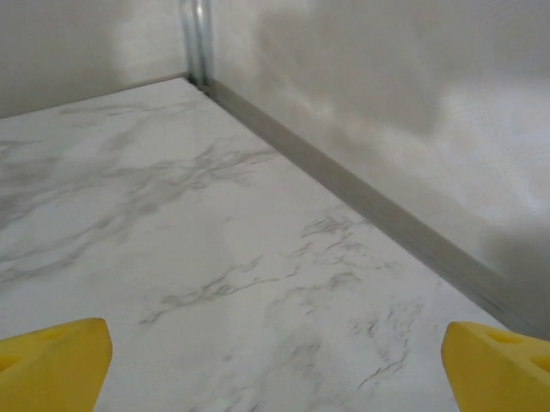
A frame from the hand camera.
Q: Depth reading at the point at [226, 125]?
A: The distance between the lens and the point at [226, 125] is 41.4 cm.
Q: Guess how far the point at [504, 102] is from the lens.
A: In camera coordinates, the point at [504, 102] has a depth of 23.8 cm.
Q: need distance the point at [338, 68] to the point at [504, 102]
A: In the real scene, the point at [338, 68] and the point at [504, 102] are separated by 15.9 cm, point to point.
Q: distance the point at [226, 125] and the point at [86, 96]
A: Straight-line distance, the point at [226, 125] to the point at [86, 96]: 22.6 cm.
